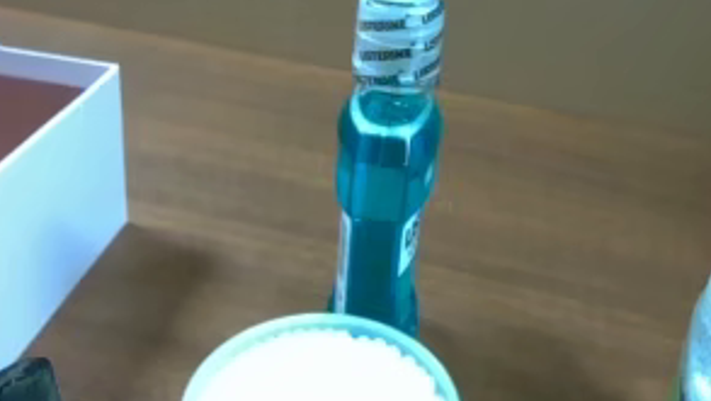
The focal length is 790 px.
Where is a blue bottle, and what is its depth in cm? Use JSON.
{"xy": [389, 117], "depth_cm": 27.5}
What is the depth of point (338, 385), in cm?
23.7
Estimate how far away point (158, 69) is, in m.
0.604
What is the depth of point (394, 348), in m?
0.254
